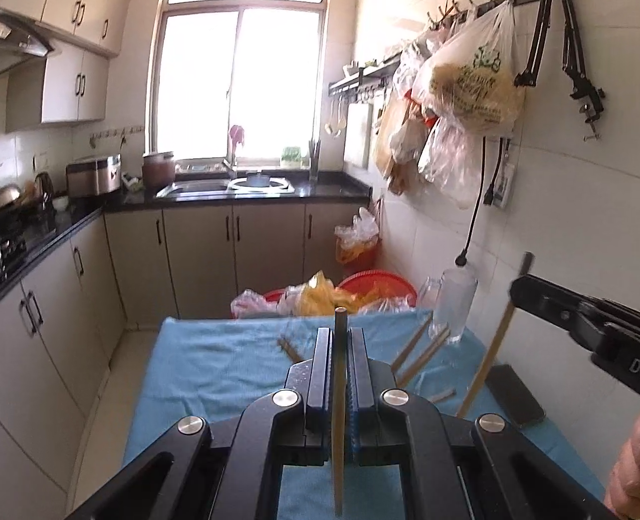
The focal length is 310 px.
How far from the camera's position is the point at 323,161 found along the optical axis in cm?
194.6

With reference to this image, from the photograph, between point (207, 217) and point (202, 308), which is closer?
point (207, 217)

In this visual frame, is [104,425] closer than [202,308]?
Yes

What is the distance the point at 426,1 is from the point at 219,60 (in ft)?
4.635

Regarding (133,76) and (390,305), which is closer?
(390,305)

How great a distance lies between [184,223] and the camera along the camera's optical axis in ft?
4.723

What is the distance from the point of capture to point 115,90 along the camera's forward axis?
1476 millimetres

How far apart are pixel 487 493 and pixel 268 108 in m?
2.153

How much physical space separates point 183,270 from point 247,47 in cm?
149.7

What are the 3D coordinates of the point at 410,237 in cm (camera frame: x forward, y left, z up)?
(118.1, -35.8, 8.8)

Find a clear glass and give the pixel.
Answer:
(456,304)

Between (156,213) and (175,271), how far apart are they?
1.088 feet

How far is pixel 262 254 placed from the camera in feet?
5.243

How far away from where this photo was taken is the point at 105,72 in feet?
4.517

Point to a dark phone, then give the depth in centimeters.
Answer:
(516, 395), 45.6 centimeters

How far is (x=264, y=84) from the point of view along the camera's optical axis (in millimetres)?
1801

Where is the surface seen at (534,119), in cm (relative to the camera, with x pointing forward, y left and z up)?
(52.7, -48.7, 32.5)

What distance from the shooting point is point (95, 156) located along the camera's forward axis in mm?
1609

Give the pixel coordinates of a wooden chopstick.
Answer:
[339, 405]

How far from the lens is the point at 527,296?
0.459ft

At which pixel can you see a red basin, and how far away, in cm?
(372,282), 113.9 cm

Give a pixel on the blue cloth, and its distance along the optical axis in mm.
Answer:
[223,364], 533 mm
